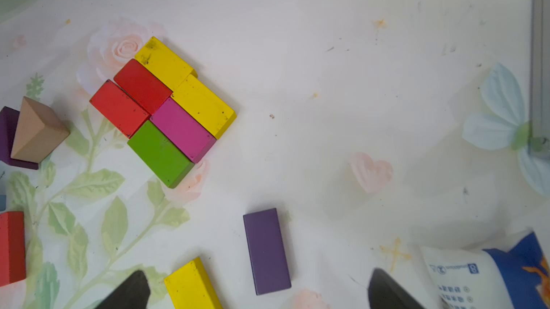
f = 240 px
- fingers -> the blue-and-white snack packet @ [502, 291]: lateral, vertical, depth (cm)? A rough figure will do.
- 16 cm to the right, 7 cm down and 4 cm forward from the fingertips.
